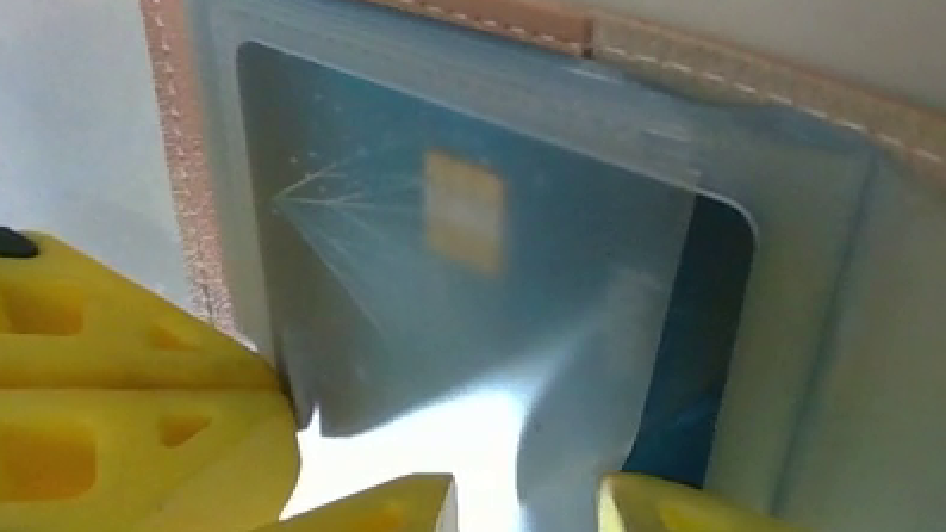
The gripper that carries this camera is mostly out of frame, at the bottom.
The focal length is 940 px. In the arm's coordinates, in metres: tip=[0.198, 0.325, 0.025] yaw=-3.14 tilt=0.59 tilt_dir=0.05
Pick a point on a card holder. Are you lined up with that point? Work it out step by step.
Card holder: at (539, 244)
Going straight down, the gripper lands at: (565, 484)
Gap right in the picture ~ -0.003 m
Gap up in the picture ~ 0.029 m
Picture right, in the arm's axes = (cos(yaw), sin(yaw)) = (cos(-3.14), sin(-3.14)) = (-1.000, -0.002)
Picture up, in the arm's axes = (-sin(yaw), cos(yaw)) = (0.002, -1.000)
Move = gap right * picture right + gap up * picture up = -0.003 * (-1.000, -0.002) + 0.029 * (0.002, -1.000) = (0.003, -0.029) m
Target = tip + move = (0.198, 0.325) + (0.003, -0.029) = (0.201, 0.296) m
Length of the move = sqrt(0.003**2 + (-0.029)**2) = 0.029 m
Lined up (within 0.02 m)? 0.029 >= 0.02, so no
